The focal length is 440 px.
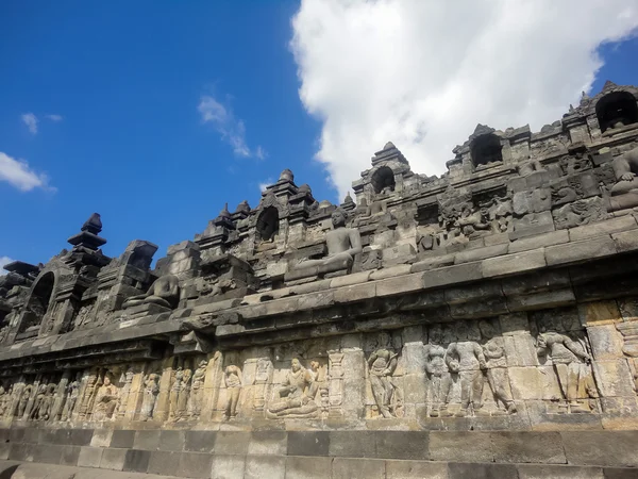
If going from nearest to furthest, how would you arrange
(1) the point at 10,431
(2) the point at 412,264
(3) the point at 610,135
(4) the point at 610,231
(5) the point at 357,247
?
1. (4) the point at 610,231
2. (2) the point at 412,264
3. (5) the point at 357,247
4. (1) the point at 10,431
5. (3) the point at 610,135

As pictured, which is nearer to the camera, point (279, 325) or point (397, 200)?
point (279, 325)

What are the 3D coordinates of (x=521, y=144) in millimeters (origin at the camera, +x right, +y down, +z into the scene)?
(10340, -4858, 22344)

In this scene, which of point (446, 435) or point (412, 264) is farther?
point (412, 264)

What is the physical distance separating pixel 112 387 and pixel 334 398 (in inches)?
227

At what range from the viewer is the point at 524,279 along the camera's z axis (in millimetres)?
5371

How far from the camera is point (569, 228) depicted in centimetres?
576

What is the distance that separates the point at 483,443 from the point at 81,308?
12158 mm

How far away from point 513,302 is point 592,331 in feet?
2.94

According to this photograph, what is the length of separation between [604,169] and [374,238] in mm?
3842

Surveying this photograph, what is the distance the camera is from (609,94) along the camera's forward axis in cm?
2183

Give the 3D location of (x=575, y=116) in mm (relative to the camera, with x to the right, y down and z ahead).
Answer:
(12586, -6019, 21453)

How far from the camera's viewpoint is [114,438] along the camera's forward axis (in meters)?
8.55

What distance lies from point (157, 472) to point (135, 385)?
2.17 metres

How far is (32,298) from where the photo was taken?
1505 centimetres

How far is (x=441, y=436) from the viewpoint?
533 centimetres

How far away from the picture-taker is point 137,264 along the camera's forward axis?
12602mm

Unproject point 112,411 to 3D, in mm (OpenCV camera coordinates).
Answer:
(-4360, 3620, 9227)

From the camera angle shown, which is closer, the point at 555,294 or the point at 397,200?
the point at 555,294

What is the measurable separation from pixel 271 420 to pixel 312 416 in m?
0.73

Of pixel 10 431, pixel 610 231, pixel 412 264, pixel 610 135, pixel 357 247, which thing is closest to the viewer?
pixel 610 231

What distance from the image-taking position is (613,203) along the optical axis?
581 centimetres

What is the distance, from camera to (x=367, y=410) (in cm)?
615
